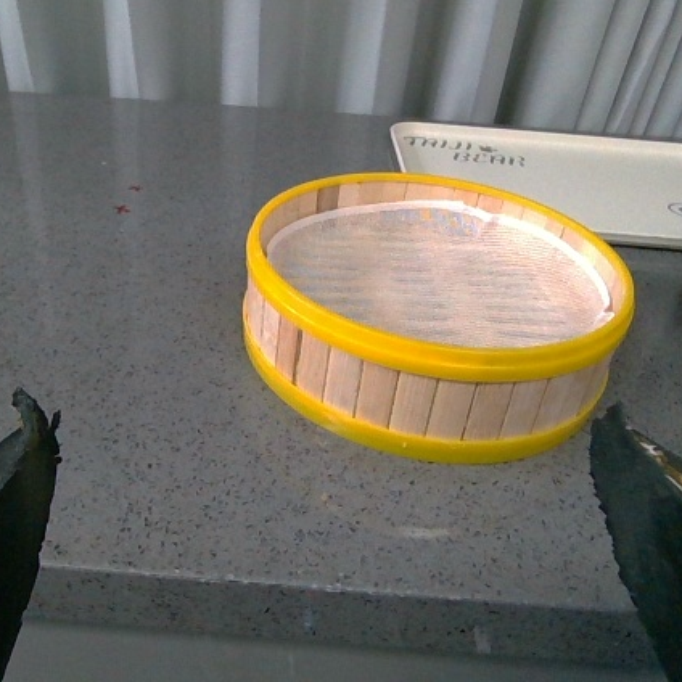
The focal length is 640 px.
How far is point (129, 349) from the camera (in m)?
0.380
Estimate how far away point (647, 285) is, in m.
0.481
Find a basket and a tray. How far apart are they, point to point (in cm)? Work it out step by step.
Basket: pixel (433, 399), depth: about 29.7 cm
Tray: pixel (666, 195), depth: about 64.5 cm
Gap in the image plane: about 36.7 cm
Depth gap = 64.5 - 29.7 = 34.8 cm
Distance = sqrt(gap in the image plane^2 + depth gap^2) = sqrt(36.7^2 + 34.8^2) = 50.6 cm
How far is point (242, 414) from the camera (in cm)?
33.8
